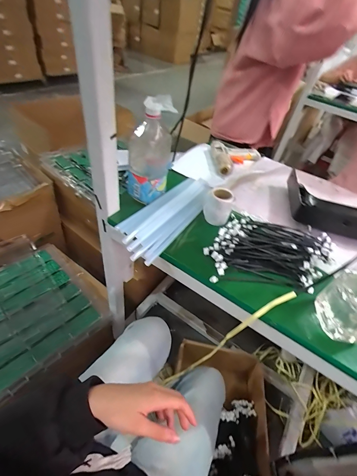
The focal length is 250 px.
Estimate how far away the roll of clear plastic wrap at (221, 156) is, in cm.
82.7
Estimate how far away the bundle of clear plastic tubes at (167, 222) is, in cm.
61.3
